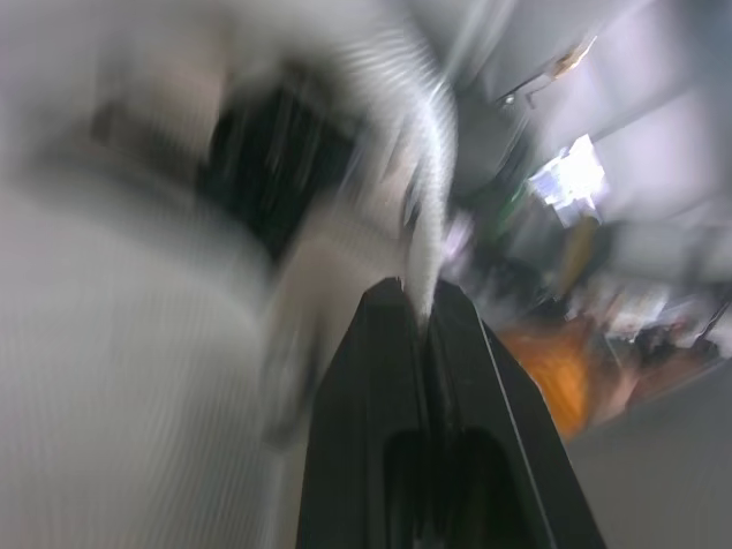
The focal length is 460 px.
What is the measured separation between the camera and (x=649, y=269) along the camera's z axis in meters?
0.30

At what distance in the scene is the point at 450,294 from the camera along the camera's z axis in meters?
0.08

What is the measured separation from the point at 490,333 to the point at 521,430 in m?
0.02

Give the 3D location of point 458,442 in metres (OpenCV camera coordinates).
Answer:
(0.012, 0.021, 0.058)

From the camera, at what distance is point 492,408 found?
0.06 meters

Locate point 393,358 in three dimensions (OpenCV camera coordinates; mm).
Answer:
(4, 12, 66)

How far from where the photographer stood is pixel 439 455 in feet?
0.20

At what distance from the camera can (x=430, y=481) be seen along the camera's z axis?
0.202 ft

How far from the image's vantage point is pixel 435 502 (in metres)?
0.06

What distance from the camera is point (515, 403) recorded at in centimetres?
6.2

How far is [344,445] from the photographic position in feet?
0.19

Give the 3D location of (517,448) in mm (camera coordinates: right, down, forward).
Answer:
(19, 22, 57)

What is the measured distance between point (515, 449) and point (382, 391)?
0.02 m

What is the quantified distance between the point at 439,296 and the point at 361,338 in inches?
0.60

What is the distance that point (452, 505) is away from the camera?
6.1 centimetres

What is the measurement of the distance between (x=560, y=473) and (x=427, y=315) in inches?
1.14
